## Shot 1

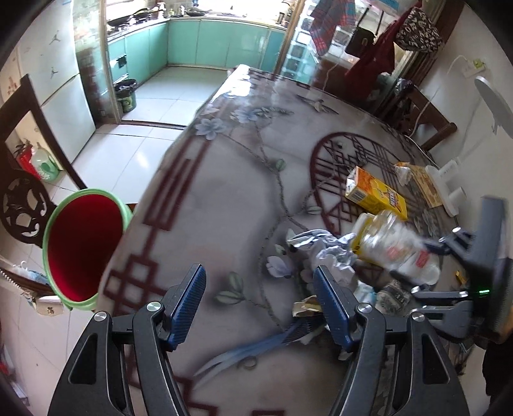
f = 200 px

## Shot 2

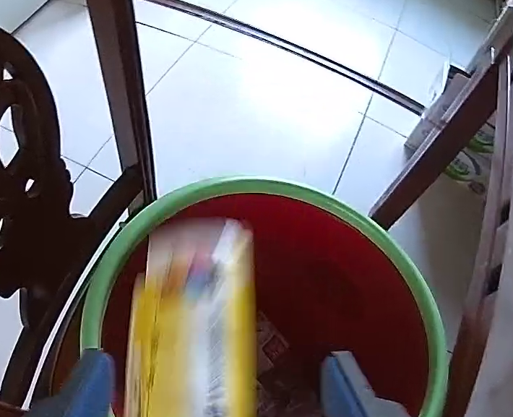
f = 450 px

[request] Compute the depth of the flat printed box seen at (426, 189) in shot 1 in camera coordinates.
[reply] 42.7 cm
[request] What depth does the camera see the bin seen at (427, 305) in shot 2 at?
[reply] 29.9 cm
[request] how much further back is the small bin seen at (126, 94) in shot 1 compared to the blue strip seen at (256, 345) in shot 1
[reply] 101.3 cm
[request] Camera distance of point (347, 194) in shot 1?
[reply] 32.1 cm
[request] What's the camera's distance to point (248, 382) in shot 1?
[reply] 16.6 cm
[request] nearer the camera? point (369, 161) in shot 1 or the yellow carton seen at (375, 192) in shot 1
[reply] the yellow carton seen at (375, 192) in shot 1
